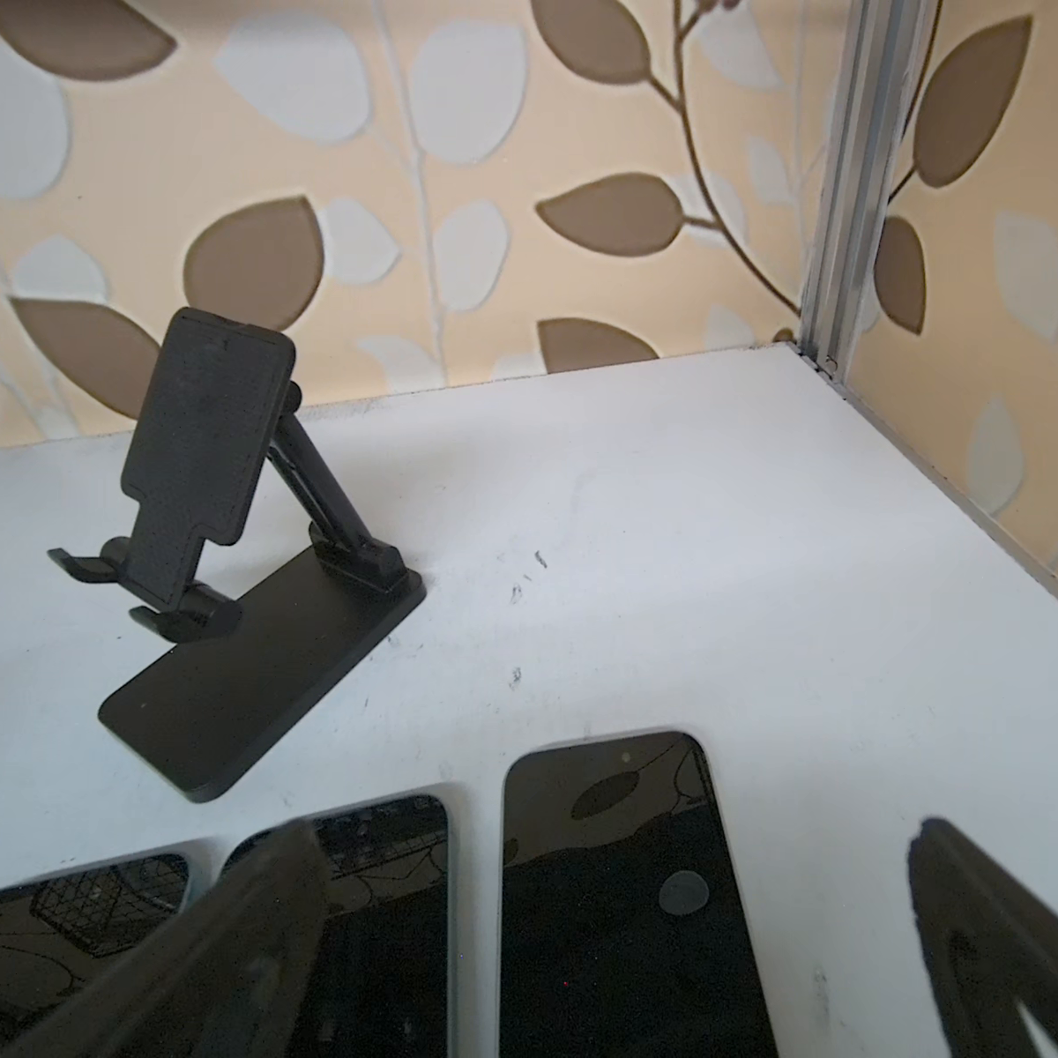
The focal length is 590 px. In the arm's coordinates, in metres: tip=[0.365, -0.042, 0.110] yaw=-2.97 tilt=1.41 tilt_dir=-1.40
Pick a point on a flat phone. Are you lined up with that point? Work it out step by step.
Flat phone: pixel (611, 915)
Going straight down, the gripper lands at: (621, 1047)
Offset right in the image ≈ -0.002 m
Offset up in the image ≈ 0.028 m
Image right, in the arm's axes = (cos(yaw), sin(yaw)) = (cos(-2.97), sin(-2.97)) = (-0.985, -0.171)
Image up, in the arm's axes = (-sin(yaw), cos(yaw)) = (0.171, -0.985)
Move = offset right × image right + offset up × image up = -0.002 × (-0.985, -0.171) + 0.028 × (0.171, -0.985) = (0.007, -0.027) m
Goal = tip + move = (0.365, -0.042) + (0.007, -0.027) = (0.372, -0.069) m
Distance to move = √(0.007² + (-0.027)²) = 0.028 m
Lined up (within 0.02 m)? 0.028 ≥ 0.02, so no
